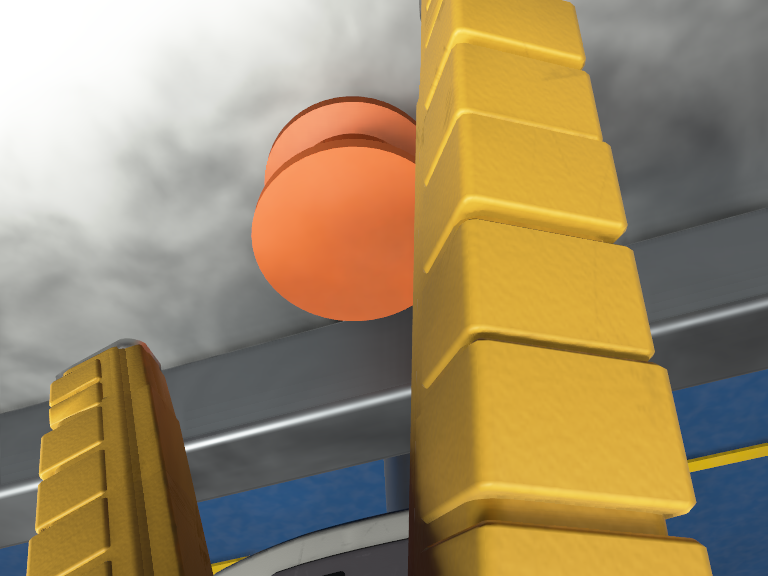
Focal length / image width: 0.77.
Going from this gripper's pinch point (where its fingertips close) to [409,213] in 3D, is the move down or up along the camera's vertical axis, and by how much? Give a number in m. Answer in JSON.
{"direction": "up", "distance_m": 0.024}

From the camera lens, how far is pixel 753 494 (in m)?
1.91

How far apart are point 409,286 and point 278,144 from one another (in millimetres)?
71

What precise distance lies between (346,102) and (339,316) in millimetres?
76

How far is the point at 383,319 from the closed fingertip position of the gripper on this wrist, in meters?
0.12

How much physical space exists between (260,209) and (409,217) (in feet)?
0.16

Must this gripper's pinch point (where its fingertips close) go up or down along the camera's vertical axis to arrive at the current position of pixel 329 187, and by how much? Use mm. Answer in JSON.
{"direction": "up", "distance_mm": 32}

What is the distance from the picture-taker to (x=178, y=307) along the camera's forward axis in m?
0.27

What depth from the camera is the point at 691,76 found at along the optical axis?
0.712ft

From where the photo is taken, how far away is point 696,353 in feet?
0.74

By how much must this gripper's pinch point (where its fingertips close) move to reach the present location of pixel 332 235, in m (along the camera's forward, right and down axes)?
(0.056, -0.016, -0.018)

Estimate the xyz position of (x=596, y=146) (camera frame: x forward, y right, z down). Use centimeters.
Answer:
(6.2, 2.2, -1.5)

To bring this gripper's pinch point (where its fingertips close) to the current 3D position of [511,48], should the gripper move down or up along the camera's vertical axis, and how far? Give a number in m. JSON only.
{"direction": "up", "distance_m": 0.029}

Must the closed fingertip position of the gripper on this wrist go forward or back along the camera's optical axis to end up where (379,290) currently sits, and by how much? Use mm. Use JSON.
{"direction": "forward", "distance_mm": 70}

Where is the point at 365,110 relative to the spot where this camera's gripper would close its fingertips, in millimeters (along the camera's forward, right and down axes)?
(70, -6, -63)

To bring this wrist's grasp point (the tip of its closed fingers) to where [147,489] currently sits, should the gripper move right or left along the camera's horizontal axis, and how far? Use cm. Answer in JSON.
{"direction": "left", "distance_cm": 4.0}

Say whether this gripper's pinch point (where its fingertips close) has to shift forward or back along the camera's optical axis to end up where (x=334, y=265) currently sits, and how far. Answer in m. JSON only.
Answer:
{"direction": "forward", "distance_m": 0.063}

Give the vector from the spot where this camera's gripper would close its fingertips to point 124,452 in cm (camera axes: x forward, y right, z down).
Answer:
(-3.0, -4.8, 3.1)

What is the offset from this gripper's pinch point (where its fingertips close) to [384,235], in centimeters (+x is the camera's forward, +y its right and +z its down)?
(5.7, 0.1, -1.8)

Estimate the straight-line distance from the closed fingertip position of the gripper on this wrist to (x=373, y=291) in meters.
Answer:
0.07
